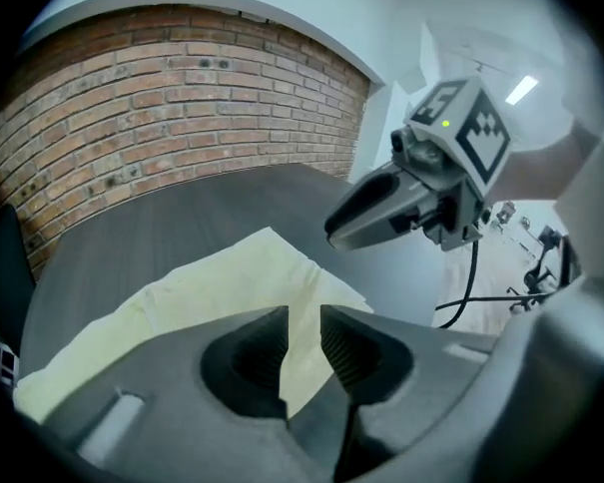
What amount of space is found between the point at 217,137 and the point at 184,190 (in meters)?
0.246

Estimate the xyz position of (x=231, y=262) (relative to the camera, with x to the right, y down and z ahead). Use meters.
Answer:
(-0.117, 0.036, 0.235)

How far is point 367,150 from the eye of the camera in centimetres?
103.4

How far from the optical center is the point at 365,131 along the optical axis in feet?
3.186

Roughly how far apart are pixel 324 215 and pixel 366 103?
3.896ft

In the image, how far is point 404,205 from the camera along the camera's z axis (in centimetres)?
10.2

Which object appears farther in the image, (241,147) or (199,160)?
(241,147)

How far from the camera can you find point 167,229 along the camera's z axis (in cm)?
28.3

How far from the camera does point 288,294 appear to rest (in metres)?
0.213

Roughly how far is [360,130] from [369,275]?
1263 mm

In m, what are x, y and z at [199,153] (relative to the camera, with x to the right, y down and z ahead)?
(-0.398, -0.335, 0.459)

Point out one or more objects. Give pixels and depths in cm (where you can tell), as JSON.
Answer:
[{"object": "pants", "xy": [217, 282], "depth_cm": 20.2}, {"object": "brick wall", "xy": [186, 101]}]

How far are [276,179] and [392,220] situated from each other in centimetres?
53.9

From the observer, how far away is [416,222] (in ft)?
0.368

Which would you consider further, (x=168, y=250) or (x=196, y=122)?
(x=196, y=122)

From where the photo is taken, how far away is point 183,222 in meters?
0.307

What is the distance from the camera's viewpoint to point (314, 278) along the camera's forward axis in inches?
9.45

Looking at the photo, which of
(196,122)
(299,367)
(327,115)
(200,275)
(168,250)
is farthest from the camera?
(327,115)
